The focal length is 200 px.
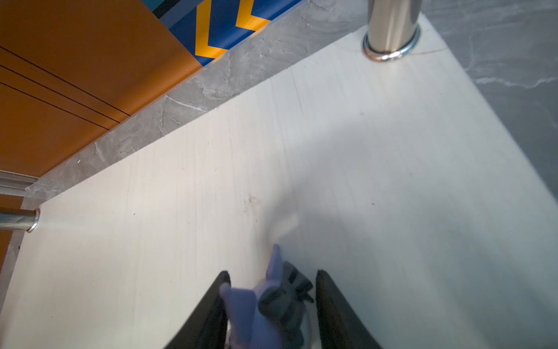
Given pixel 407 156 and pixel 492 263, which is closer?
pixel 492 263

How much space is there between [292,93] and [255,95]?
0.032 meters

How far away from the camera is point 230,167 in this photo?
147mm

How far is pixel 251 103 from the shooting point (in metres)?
0.155

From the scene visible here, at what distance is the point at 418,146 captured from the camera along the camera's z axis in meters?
0.098

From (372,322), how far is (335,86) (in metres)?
0.121

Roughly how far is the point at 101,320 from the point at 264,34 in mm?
339

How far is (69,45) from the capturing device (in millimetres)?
285

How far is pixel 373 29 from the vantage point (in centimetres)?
11.2

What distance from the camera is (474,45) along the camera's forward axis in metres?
0.158

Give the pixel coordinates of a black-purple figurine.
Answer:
(265,302)

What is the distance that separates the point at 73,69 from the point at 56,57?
0.070ft

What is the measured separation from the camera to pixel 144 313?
0.473 ft

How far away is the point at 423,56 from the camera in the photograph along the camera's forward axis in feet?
0.358

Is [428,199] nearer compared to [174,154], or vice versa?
[428,199]

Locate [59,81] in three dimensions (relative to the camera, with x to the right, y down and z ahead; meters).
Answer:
(-0.359, -0.139, 0.327)

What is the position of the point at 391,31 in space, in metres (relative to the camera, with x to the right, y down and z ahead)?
(0.065, -0.071, 0.107)

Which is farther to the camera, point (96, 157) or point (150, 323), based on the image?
point (96, 157)
